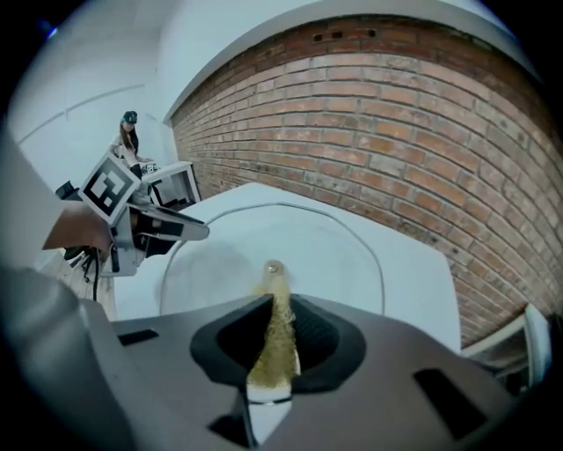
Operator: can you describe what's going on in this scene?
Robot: a gripper is holding a yellowish item over a white table, and another gripper with a black and white square marker is off to the left. a brick wall runs along the right side, and a person in a cap is by a desk in the background.
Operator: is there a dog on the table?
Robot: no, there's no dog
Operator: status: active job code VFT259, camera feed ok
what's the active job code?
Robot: the active job code is VFT259.
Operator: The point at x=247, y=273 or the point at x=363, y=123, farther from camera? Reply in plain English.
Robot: the point at x=363, y=123
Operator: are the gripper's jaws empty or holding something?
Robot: they're holding a long yellowish item.
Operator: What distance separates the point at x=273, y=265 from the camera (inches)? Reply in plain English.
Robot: Somewhere near 8.7 in.
